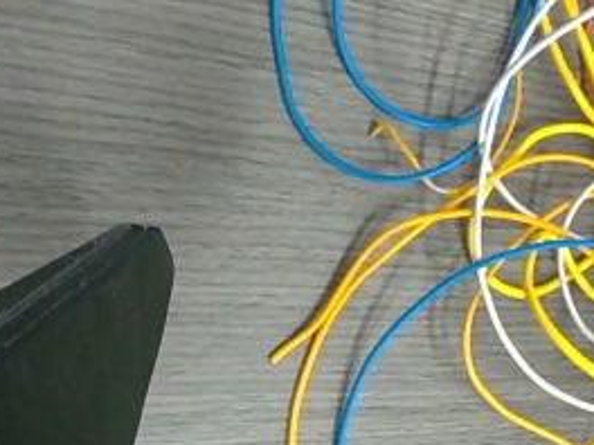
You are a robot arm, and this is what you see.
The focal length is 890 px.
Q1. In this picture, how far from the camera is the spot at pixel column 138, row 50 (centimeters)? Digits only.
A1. 20.3

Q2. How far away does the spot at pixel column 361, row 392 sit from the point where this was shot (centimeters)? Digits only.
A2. 24.2

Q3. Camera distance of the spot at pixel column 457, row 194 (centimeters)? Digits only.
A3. 23.0

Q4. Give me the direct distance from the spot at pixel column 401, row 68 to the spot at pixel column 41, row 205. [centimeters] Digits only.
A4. 9.3

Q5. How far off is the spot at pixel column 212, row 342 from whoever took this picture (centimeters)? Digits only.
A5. 22.3

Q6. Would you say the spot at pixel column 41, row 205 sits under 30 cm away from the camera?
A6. yes

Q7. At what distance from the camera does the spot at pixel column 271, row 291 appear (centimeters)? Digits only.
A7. 22.6

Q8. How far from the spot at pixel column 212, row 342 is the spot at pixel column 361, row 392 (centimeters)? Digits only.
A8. 4.5

